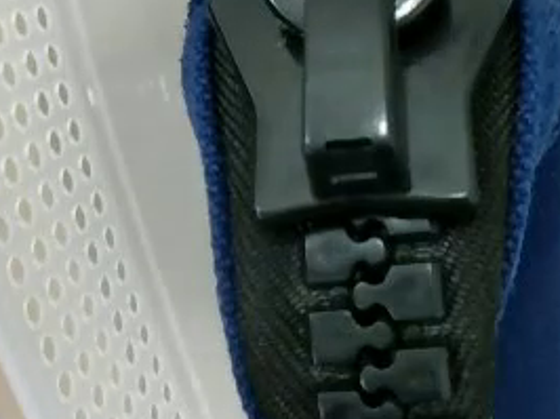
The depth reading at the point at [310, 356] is 2.8 in.
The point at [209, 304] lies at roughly 10.1 in from the camera.
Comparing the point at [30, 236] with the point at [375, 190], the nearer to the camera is the point at [375, 190].
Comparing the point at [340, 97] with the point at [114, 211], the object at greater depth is the point at [114, 211].
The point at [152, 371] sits 10.1 in from the camera.
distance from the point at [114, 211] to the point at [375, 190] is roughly 7.4 in
